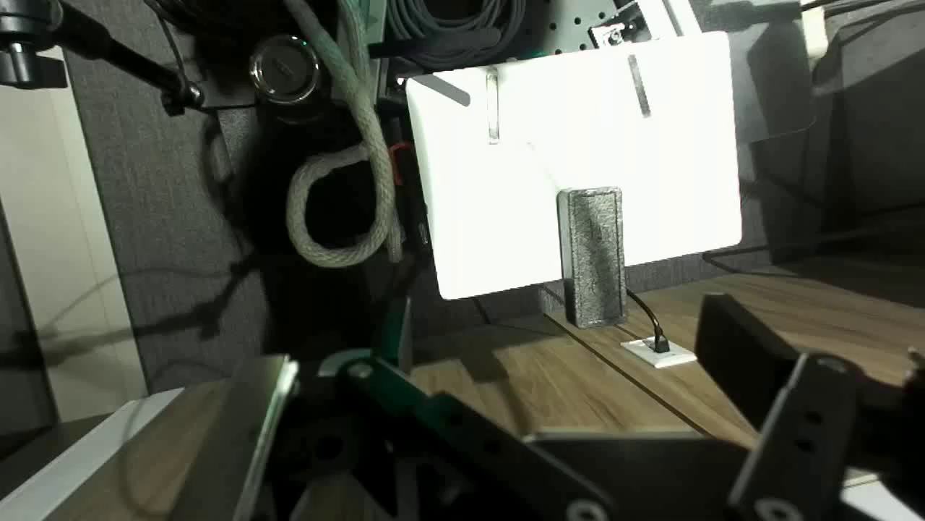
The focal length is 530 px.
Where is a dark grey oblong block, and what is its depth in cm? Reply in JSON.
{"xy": [592, 253], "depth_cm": 48.6}
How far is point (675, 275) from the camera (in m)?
1.489
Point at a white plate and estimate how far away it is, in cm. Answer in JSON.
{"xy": [498, 239], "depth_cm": 48.4}
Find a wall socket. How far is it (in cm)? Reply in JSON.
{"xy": [659, 352], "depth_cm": 99.5}
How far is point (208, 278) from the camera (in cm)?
127.2
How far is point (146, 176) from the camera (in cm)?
122.3
